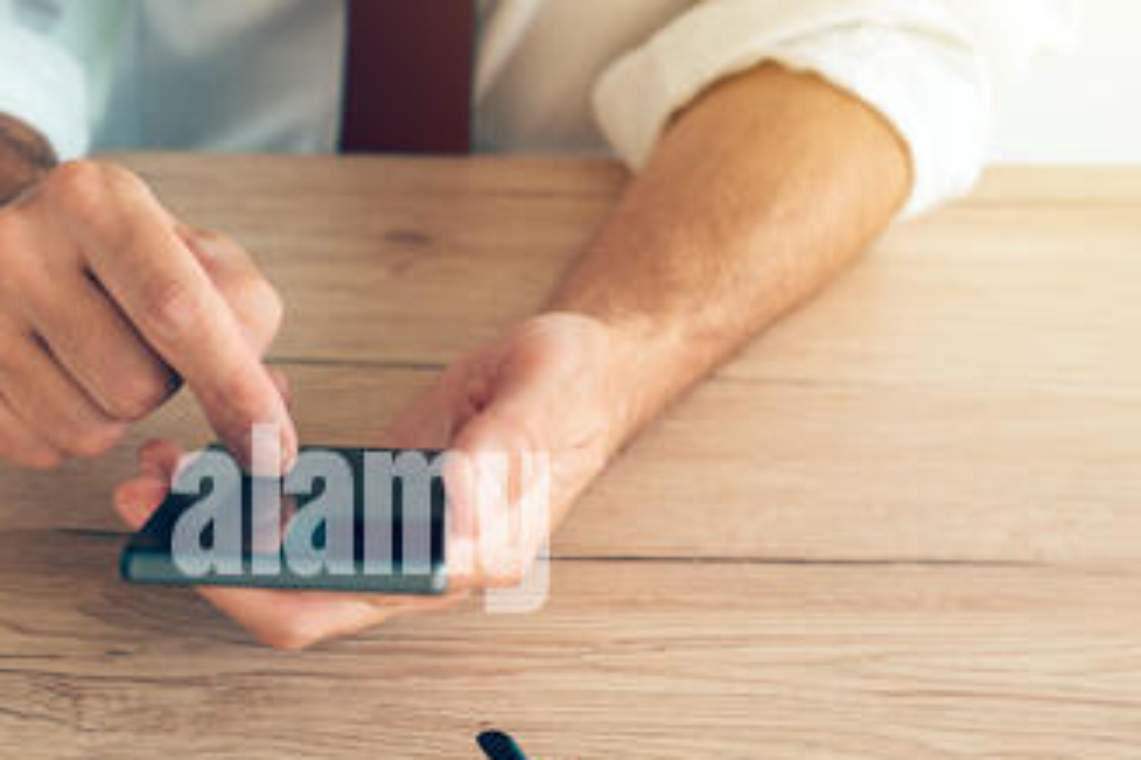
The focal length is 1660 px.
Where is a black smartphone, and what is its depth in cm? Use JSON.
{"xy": [299, 523], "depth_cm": 54.1}
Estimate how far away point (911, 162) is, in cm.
76.5
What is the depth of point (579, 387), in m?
0.629
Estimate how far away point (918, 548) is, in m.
0.618
